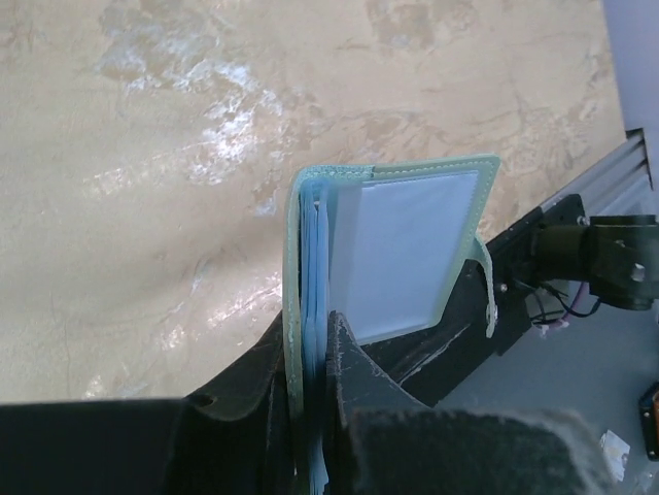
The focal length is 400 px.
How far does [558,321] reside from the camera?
504 millimetres

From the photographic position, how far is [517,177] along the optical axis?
1.531ft

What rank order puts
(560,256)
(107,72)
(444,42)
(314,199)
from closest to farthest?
(314,199)
(107,72)
(444,42)
(560,256)

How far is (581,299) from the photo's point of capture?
0.53 m

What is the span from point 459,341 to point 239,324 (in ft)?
0.78

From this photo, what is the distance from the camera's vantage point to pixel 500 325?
1.488ft

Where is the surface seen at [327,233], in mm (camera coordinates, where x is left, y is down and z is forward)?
(3, -6, 151)

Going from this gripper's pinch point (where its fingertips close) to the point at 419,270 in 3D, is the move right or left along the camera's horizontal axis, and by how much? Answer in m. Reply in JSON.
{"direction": "right", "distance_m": 0.047}

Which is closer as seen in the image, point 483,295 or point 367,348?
point 367,348

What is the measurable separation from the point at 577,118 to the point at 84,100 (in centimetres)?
55.2

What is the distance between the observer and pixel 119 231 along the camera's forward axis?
0.26 meters

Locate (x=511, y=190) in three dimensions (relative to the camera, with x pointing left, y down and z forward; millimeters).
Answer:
(-202, -70, 461)

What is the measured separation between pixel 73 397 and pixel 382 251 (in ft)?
0.75

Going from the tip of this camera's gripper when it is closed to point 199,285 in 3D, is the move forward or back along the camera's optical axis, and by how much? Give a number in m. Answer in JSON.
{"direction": "forward", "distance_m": 0.144}

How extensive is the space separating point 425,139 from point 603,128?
0.34m

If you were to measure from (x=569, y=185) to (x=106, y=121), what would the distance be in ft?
1.71

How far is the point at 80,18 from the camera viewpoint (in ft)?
0.81

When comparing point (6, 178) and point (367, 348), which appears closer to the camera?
point (6, 178)

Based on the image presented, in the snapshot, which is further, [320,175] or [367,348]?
[367,348]

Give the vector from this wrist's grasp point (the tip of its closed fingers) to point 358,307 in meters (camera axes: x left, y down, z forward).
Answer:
(-0.019, 0.002, 0.037)

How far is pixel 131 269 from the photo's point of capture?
269 mm

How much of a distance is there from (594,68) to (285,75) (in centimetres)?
45.9

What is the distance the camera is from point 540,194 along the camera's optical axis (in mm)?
490

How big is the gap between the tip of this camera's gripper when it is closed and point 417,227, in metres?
0.06

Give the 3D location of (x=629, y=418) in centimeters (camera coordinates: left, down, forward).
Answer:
(-45.7, 26.0, 61.7)

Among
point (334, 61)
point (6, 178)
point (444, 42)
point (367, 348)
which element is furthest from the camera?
point (444, 42)

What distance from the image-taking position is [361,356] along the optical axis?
98 mm
